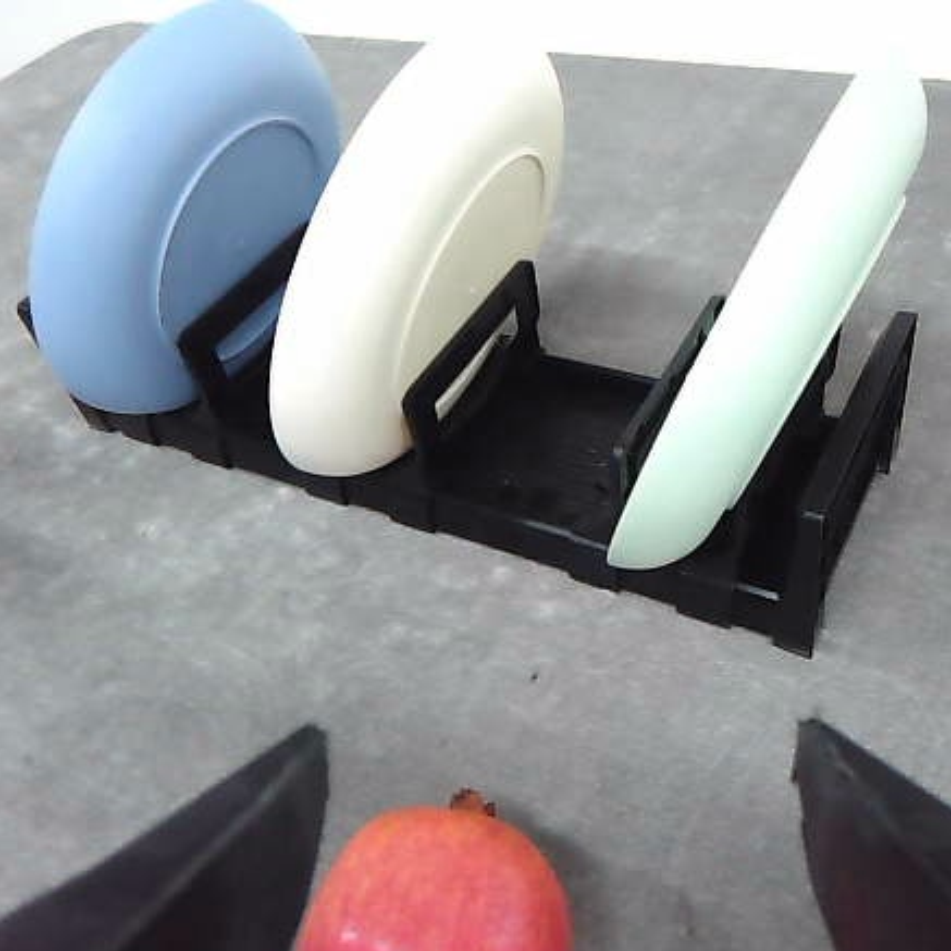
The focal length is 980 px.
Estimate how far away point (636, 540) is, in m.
0.32
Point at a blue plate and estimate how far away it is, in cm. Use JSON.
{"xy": [199, 151], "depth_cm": 40.3}
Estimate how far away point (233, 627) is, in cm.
42.5
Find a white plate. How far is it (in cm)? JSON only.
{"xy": [436, 201], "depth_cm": 34.7}
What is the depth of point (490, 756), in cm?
36.7
